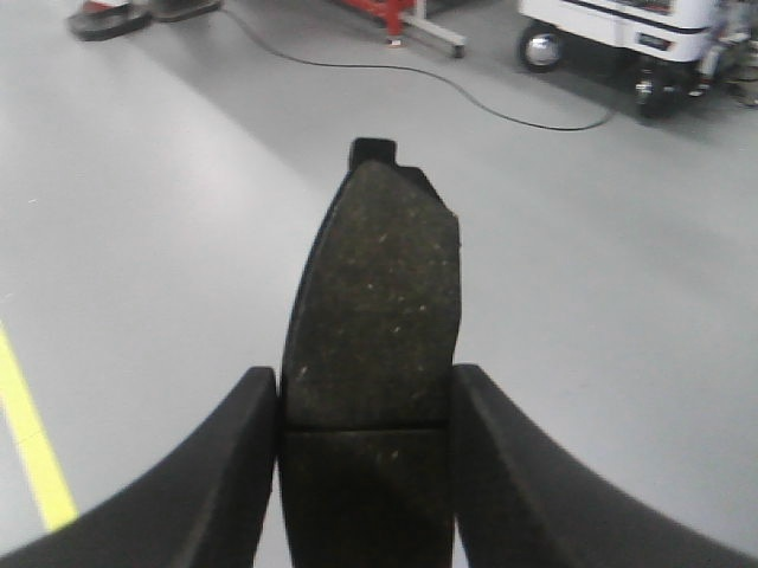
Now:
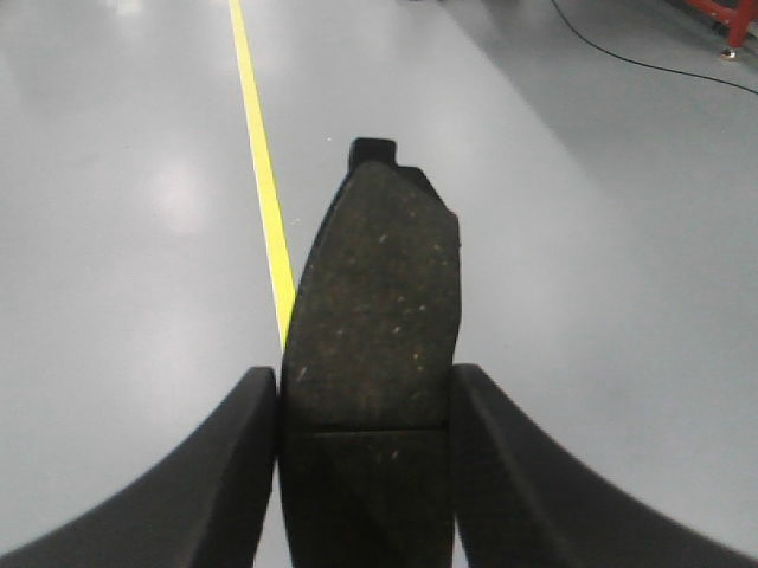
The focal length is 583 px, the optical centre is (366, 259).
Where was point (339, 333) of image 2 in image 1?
moved
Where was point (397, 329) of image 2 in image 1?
moved
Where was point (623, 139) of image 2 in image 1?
[320, 133]
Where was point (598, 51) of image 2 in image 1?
[287, 60]
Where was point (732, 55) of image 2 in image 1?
[396, 42]
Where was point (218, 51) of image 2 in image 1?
out of view
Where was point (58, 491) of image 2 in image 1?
out of view
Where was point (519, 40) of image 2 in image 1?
[213, 63]
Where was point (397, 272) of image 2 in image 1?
moved
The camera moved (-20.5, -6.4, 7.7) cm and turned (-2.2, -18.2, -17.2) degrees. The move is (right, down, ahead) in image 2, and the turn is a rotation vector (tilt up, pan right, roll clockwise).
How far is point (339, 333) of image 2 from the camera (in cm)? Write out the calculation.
In image 1: it moved, so can't triangulate
Estimated depth ≈ 13.0 cm
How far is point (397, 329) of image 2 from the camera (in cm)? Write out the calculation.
In image 1: it moved, so can't triangulate
Estimated depth ≈ 13.2 cm
